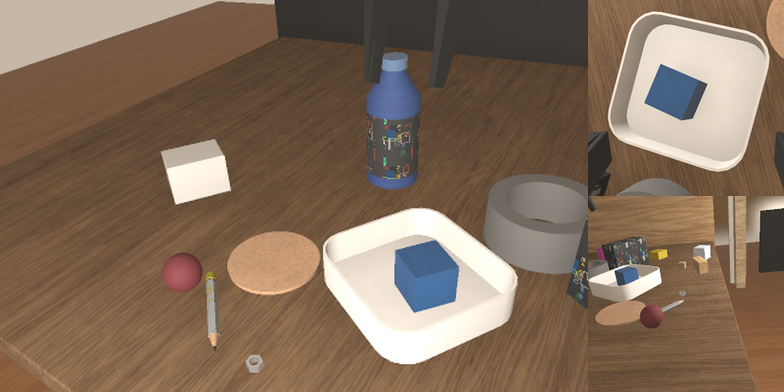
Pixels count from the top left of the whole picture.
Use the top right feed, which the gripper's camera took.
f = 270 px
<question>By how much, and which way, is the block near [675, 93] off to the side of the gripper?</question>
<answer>That's 3.0 centimetres left.</answer>
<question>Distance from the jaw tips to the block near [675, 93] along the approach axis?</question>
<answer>14.9 centimetres in the pointing direction.</answer>
